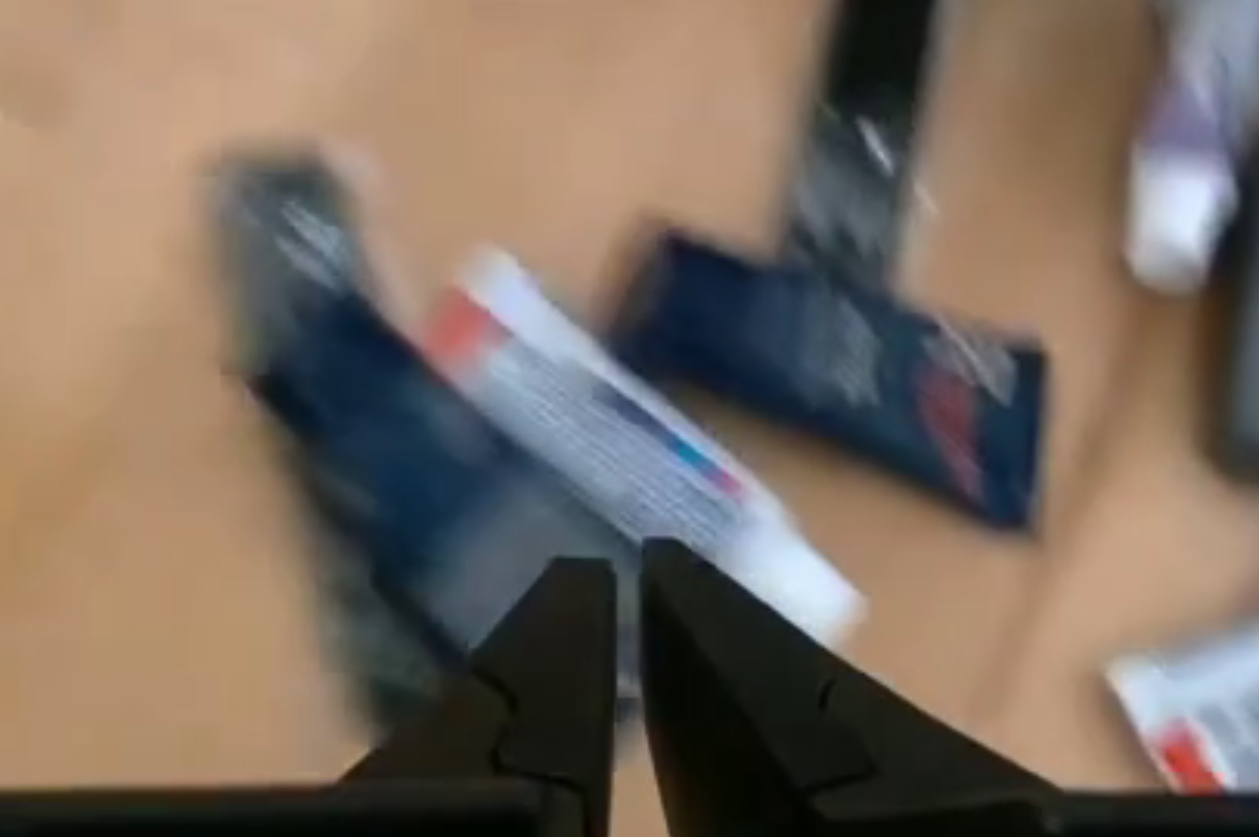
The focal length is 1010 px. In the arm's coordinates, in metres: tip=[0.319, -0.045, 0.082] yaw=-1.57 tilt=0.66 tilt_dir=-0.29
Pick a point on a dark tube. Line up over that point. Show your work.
Dark tube: at (376, 469)
Spot straight below the gripper: (477, 626)
Gap right in the image: about -0.021 m
Gap up in the image: about 0.028 m
Image right, in the arm's axes = (cos(yaw), sin(yaw)) = (cos(-1.57), sin(-1.57)) = (0.001, -1.000)
Image up, in the arm's axes = (-sin(yaw), cos(yaw)) = (1.000, 0.001)
Move = gap right * image right + gap up * image up = -0.021 * (0.001, -1.000) + 0.028 * (1.000, 0.001) = (0.028, 0.021) m
New position = tip + move = (0.319, -0.045) + (0.028, 0.021) = (0.347, -0.024) m
Distance to move = sqrt(0.028^2 + 0.021^2) = 0.035 m
Already lined up (within 0.02 m)? 0.035 >= 0.02, so no
